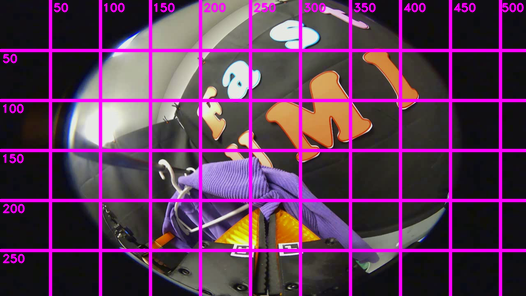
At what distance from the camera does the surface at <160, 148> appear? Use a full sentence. Relative to the camera, the surface at <160, 148> sits at a depth of 0.846 m.
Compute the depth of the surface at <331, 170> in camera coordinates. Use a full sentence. The surface at <331, 170> appears at a camera distance of 0.578 m.
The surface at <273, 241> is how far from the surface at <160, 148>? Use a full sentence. The 3D distance between the surface at <160, 148> and the surface at <273, 241> comes to 1.164 m.
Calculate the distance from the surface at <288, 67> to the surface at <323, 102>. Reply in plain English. Straight-line distance, the surface at <288, 67> to the surface at <323, 102>: 0.248 m.
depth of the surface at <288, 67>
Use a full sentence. The surface at <288, 67> lies at roughly 0.491 m from the camera.
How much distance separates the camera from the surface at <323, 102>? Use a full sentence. The surface at <323, 102> lies at roughly 0.477 m from the camera.
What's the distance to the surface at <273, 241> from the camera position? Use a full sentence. The surface at <273, 241> appears at a camera distance of 0.074 m.
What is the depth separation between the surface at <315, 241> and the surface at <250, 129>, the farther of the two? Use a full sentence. The depth gap between the surface at <315, 241> and the farther surface at <250, 129> is 0.635 m.
